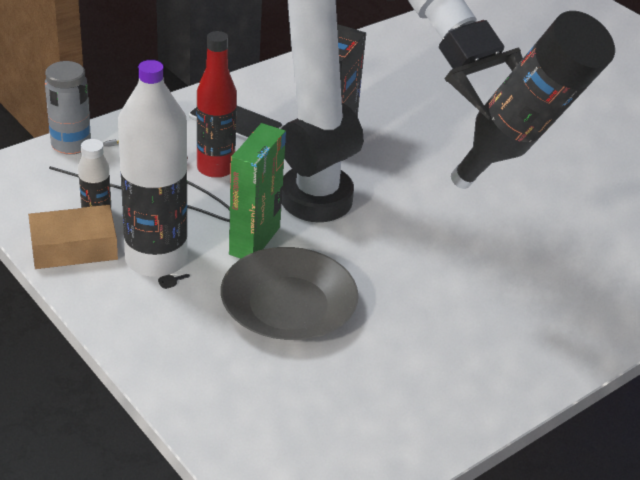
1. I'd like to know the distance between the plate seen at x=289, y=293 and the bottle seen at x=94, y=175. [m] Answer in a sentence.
In the real scene, the plate seen at x=289, y=293 and the bottle seen at x=94, y=175 are separated by 0.32 m, point to point.
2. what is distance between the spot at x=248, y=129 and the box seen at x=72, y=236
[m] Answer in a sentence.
The actual distance between the spot at x=248, y=129 and the box seen at x=72, y=236 is close to 0.40 m.
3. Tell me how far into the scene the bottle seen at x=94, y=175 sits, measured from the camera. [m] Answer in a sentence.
The picture puts the bottle seen at x=94, y=175 at a depth of 1.64 m.
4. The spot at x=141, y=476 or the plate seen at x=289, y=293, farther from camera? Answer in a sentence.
For the spot at x=141, y=476 versus the plate seen at x=289, y=293, the deeper object is the spot at x=141, y=476.
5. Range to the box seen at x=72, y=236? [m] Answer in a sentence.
From the lens, the box seen at x=72, y=236 is about 1.61 m away.
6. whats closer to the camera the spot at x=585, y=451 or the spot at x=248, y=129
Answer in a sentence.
Comparing the spot at x=585, y=451 with the spot at x=248, y=129, the nearer to the camera is the spot at x=248, y=129.
